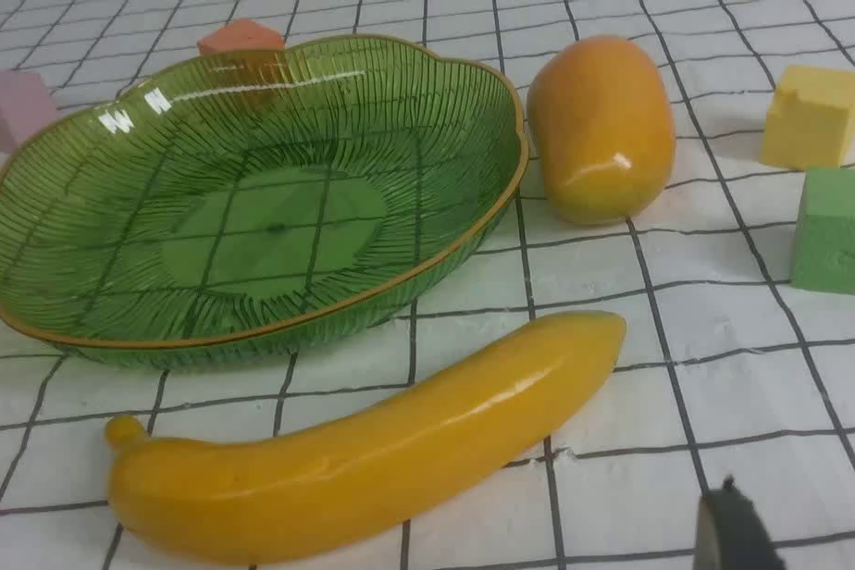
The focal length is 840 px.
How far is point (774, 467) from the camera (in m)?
0.266
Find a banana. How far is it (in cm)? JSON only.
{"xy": [367, 443], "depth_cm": 24.6}
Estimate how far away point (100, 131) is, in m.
0.433
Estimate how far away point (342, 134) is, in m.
0.455
